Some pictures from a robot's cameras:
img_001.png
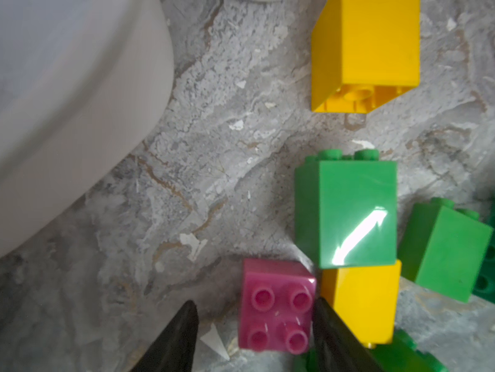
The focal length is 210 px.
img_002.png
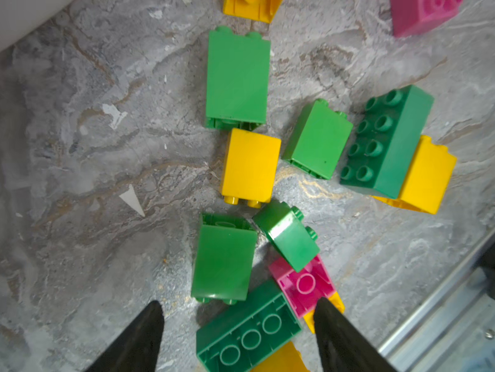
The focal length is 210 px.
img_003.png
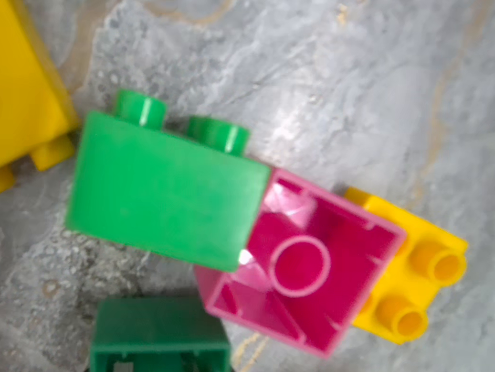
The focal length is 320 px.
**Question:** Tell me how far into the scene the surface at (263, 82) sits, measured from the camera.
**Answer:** Around 8.6 centimeters

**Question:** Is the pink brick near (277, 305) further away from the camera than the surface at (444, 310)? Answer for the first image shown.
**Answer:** No

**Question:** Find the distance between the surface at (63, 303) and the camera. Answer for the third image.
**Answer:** Around 8.1 centimeters

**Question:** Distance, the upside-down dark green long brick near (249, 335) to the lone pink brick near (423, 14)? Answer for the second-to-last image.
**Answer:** Around 22.6 centimeters

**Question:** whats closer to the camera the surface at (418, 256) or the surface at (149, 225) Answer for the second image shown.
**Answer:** The surface at (149, 225)

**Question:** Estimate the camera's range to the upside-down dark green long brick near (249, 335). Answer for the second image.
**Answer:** Around 13.4 centimeters

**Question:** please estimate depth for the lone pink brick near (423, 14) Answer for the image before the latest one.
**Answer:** Around 14.5 centimeters

